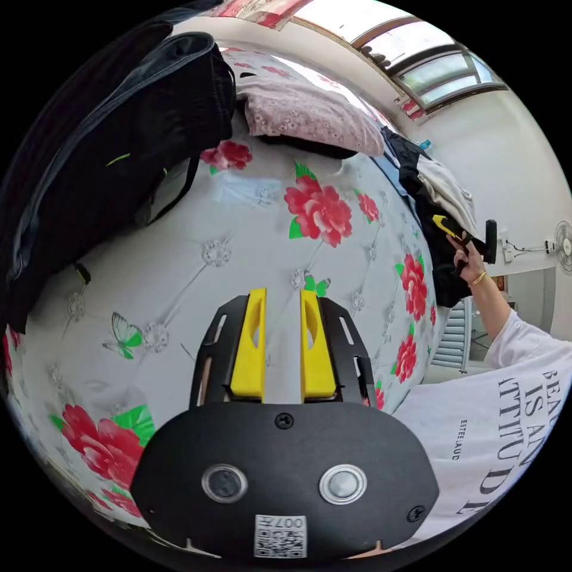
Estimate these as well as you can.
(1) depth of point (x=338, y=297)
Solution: 25.6 centimetres
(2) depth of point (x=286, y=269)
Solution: 22.0 centimetres
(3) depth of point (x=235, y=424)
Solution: 4.3 centimetres
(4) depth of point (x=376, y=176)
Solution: 39.9 centimetres
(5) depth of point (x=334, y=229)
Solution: 27.3 centimetres
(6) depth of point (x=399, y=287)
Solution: 35.6 centimetres
